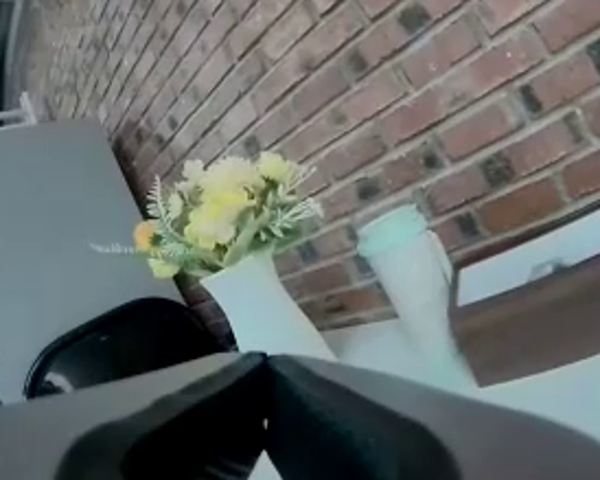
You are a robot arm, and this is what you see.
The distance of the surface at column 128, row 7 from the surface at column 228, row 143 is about 517 millimeters.
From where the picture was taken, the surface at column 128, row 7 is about 687 millimeters away.
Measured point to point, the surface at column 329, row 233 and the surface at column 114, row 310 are 517 millimeters apart.
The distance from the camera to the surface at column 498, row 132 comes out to 411 millimeters.
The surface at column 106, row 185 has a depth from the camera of 790 millimeters.
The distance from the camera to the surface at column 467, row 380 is 358 millimeters.
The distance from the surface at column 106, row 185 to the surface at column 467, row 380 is 885 millimeters.
